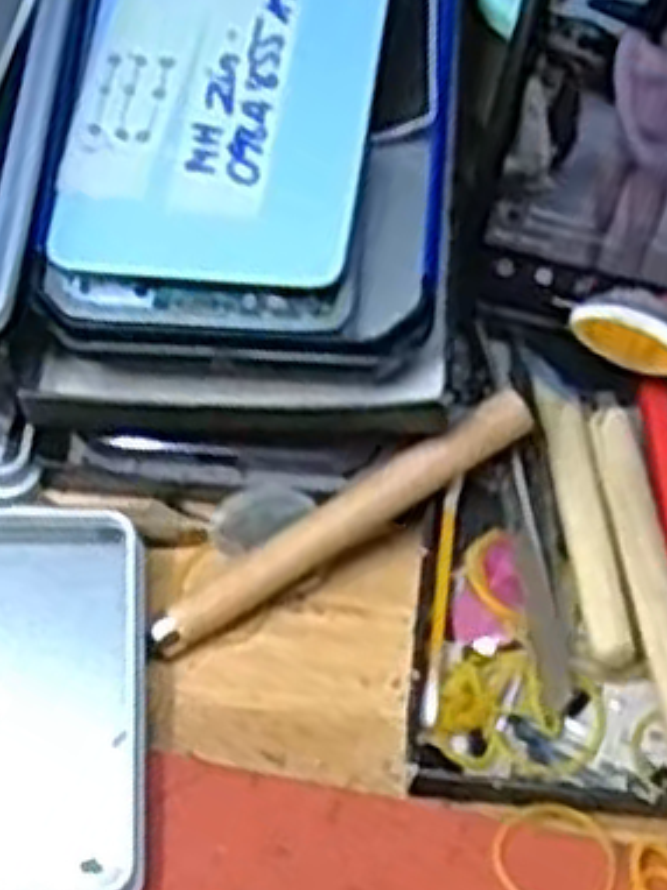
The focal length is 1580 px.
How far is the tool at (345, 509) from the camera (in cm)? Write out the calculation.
Edge pixels: (149, 649), (526, 404)
Real size across the line of sight ≈ 10.9 cm
Size in the image = sqrt((526 - 149)^2 + (649 - 404)^2) = 450 px
Distance from the camera = focal length * real size / size in the image = 1580 * 10.9 / 450 = 38.3 cm
